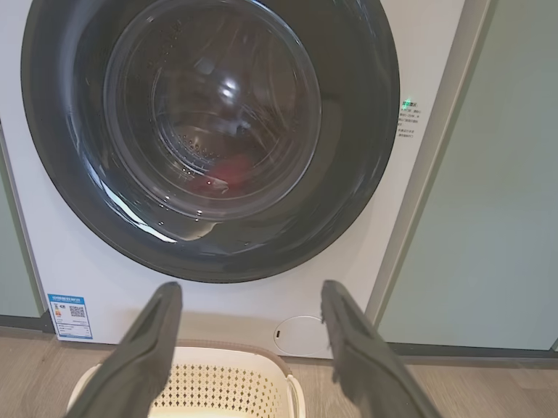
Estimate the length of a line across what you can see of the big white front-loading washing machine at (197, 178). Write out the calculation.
Real span ~ 60.3 cm
Edges: (12, 178), (408, 178)
Apparent span = 408 - 12 = 396 px
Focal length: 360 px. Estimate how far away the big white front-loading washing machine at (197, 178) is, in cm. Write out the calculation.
Depth = focal length * real span / apparent span = 360 * 60.3 / 396 = 54.8 cm
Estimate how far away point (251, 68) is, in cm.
47.1
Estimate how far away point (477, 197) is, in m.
0.567
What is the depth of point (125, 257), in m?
0.615
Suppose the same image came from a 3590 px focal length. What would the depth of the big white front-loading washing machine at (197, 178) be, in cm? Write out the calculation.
Depth = focal length * real span / apparent span = 3590 * 60.3 / 396 = 546.7 cm
